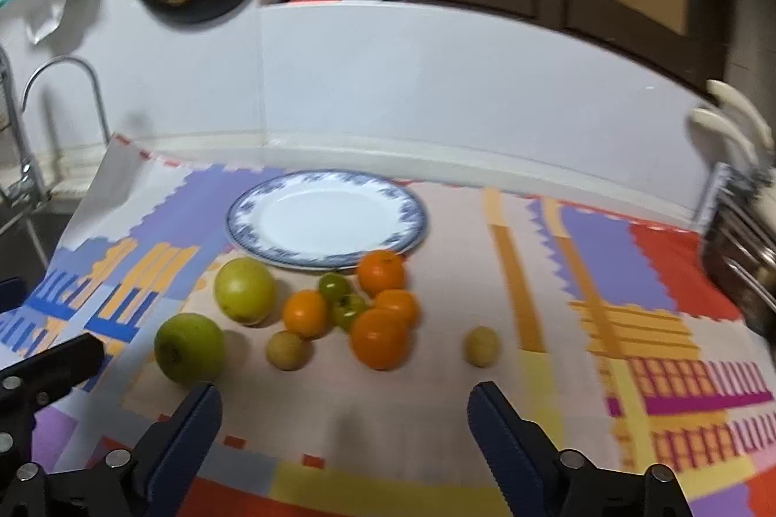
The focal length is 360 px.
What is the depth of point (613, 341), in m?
0.255
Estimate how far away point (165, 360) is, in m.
0.206
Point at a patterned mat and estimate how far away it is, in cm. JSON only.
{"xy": [398, 512], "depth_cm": 16.5}
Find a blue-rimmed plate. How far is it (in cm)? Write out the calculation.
Pixel: (326, 220)
Opposite edges: (226, 221), (428, 221)
Size in the image = 428 - 226 = 202 px
Real size ≈ 21.8 cm
Distance = focal length · real size / size in the image = 360 · 21.8 / 202 = 38.9 cm
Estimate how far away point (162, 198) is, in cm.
44.8
